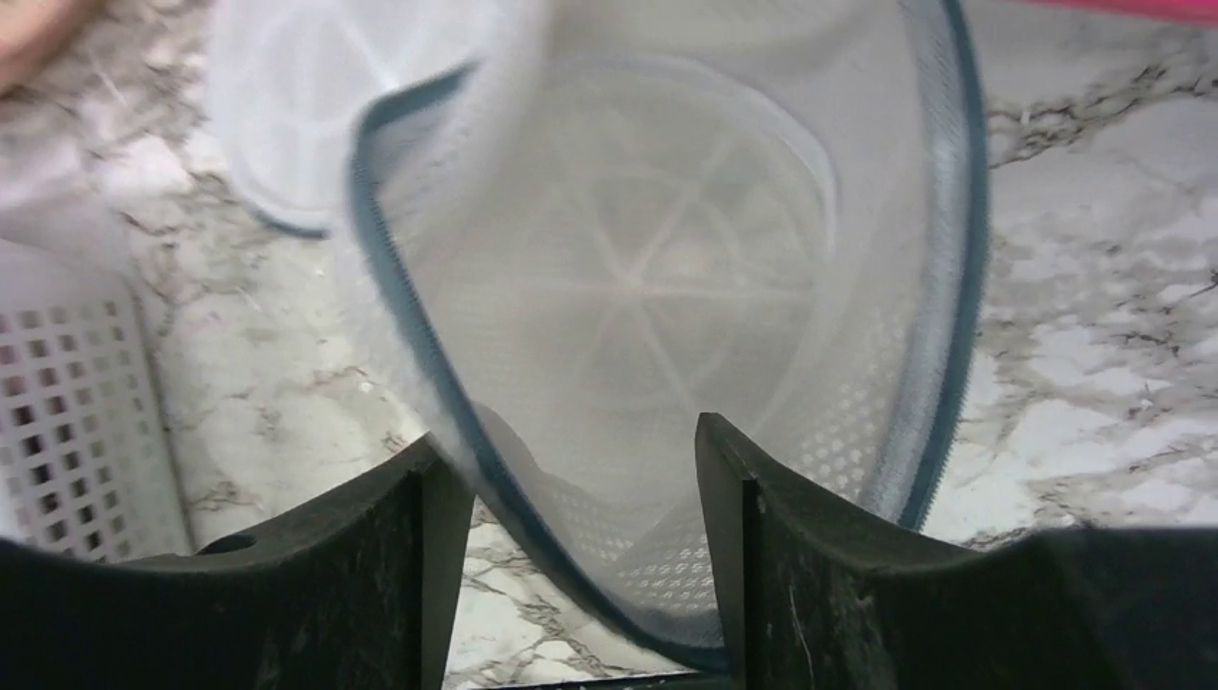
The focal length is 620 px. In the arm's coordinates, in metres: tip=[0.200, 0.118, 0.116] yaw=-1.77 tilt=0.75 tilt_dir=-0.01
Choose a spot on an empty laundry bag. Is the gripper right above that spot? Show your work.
Empty laundry bag: pixel (634, 288)
Spot straight below the gripper: (635, 361)
Gap right in the image ≈ -0.001 m
Gap up in the image ≈ 0.028 m
Image right, in the arm's axes = (cos(yaw), sin(yaw)) = (cos(-1.77), sin(-1.77)) = (-0.198, -0.980)
Image up, in the arm's axes = (-sin(yaw), cos(yaw)) = (0.980, -0.198)
Move = gap right × image right + gap up × image up = -0.001 × (-0.198, -0.980) + 0.028 × (0.980, -0.198) = (0.028, -0.005) m
Target = tip + move = (0.200, 0.118) + (0.028, -0.005) = (0.228, 0.113) m
Length of the move = √(0.028² + (-0.005)²) = 0.028 m
Lined up (within 0.02 m)? 0.028 ≥ 0.02, so no
